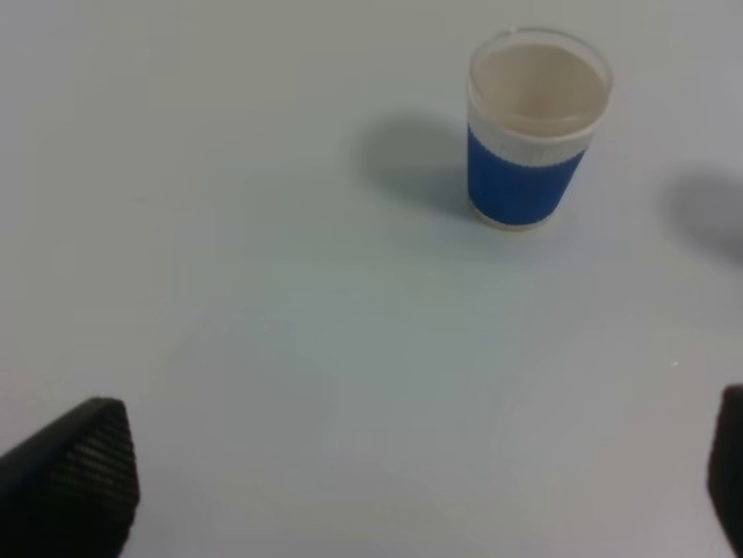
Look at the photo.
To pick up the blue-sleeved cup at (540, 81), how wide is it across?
6 cm
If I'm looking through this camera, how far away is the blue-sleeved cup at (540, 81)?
35 cm
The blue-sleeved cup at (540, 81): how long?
11 cm
